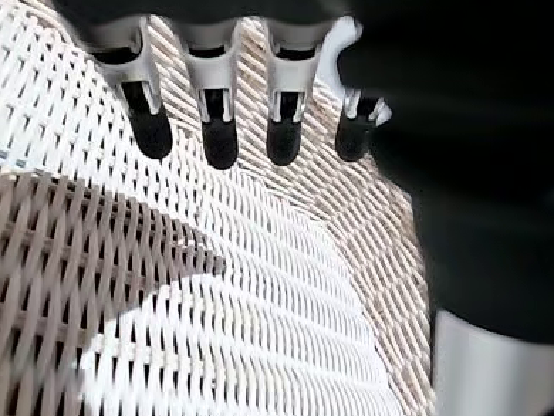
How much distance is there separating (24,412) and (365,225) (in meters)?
0.254

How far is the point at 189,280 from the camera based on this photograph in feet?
0.551

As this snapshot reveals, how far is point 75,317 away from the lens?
0.117 meters

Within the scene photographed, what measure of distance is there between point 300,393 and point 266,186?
136 mm

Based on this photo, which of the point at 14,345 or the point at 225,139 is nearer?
the point at 14,345

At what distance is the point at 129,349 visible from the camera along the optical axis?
12.4 cm

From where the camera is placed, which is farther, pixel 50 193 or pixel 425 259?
pixel 50 193

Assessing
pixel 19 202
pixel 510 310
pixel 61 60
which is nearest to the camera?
pixel 510 310

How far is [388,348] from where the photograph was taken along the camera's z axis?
0.857 ft

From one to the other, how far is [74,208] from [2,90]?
1.93 inches

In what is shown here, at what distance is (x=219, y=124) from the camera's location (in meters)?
0.140

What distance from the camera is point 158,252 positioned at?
16.3 centimetres

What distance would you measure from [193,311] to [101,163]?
0.067 metres

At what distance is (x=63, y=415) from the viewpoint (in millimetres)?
97

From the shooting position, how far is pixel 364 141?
158 mm

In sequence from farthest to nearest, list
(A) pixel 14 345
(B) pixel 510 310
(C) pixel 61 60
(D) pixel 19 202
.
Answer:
1. (C) pixel 61 60
2. (D) pixel 19 202
3. (A) pixel 14 345
4. (B) pixel 510 310

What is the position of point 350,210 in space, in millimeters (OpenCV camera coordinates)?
(49, 3, 314)

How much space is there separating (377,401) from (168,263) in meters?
0.133

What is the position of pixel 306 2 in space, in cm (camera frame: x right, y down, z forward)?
(0.4, -3.1, 7.6)

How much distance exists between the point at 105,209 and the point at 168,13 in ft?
0.298

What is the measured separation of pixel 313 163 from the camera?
0.944 feet

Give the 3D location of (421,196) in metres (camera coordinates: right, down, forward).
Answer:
(0.019, -0.001, 0.063)

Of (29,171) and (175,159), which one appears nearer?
(29,171)
